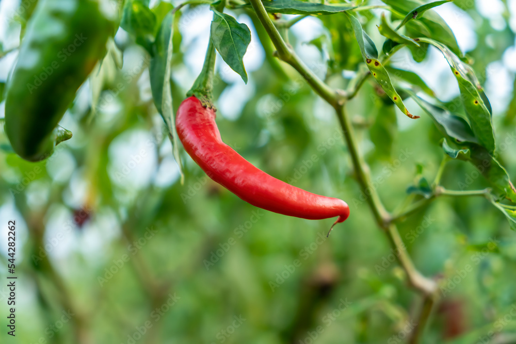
| the red chili pepper at (246, 173) to the leaf with spots at (471, 97) straight line (centimeters) | 10 |
| front-most of the plant stem at (361, 169), the leaf with spots at (471, 97) | leaf with spots |
| depth at the green leaf at (164, 82) (centimeters) | 24 |
